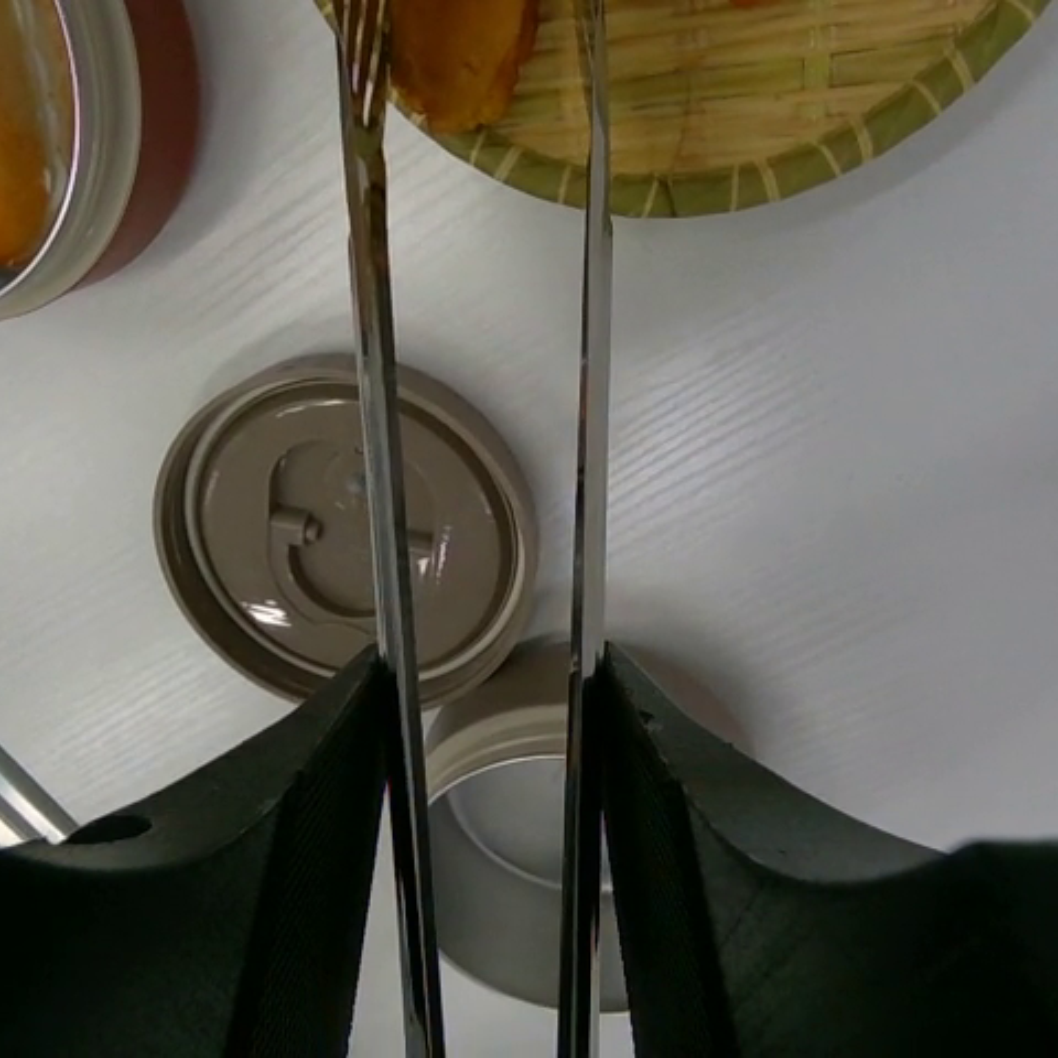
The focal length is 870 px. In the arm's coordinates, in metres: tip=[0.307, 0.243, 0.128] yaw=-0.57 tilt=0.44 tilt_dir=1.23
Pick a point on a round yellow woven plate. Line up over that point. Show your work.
Round yellow woven plate: at (743, 109)
Where the gripper would land: (536, 439)
Error right in the picture ≈ 0.045 m
Error up in the picture ≈ 0.087 m
Picture right, in the arm's axes = (cos(yaw), sin(yaw)) = (cos(-0.57), sin(-0.57)) = (0.842, -0.540)
Picture up, in the arm's axes = (-sin(yaw), cos(yaw)) = (0.540, 0.842)
Move = error right * picture right + error up * picture up = 0.045 * (0.842, -0.540) + 0.087 * (0.540, 0.842) = (0.085, 0.049) m
New position = tip + move = (0.307, 0.243) + (0.085, 0.049) = (0.392, 0.292) m
Length of the move = sqrt(0.085^2 + 0.049^2) = 0.098 m
Already lined up (within 0.02 m)? 0.098 >= 0.02, so no
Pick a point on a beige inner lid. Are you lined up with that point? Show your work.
Beige inner lid: at (278, 516)
Where the gripper would land: (536, 439)
Error right in the picture ≈ -0.079 m
Error up in the picture ≈ -0.028 m
Picture right, in the arm's axes = (cos(yaw), sin(yaw)) = (cos(-0.57), sin(-0.57)) = (0.842, -0.540)
Picture up, in the arm's axes = (-sin(yaw), cos(yaw)) = (0.540, 0.842)
Move = error right * picture right + error up * picture up = -0.079 * (0.842, -0.540) + (-0.028) * (0.540, 0.842) = (-0.082, 0.019) m
New position = tip + move = (0.307, 0.243) + (-0.082, 0.019) = (0.225, 0.262) m
Length of the move = sqrt((-0.082)^2 + 0.019^2) = 0.084 m
Lined up (within 0.02 m)? 0.084 >= 0.02, so no
